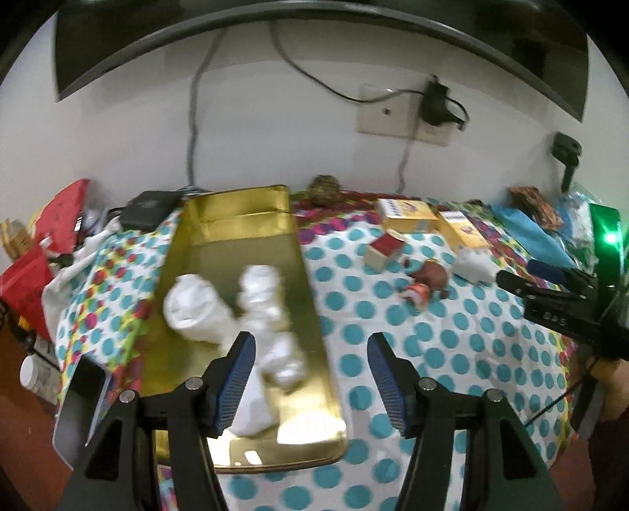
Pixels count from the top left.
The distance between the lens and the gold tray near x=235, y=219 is 352 mm.
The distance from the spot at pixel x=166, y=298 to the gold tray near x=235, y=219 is 174 mm.
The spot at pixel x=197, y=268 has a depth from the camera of 288 mm.
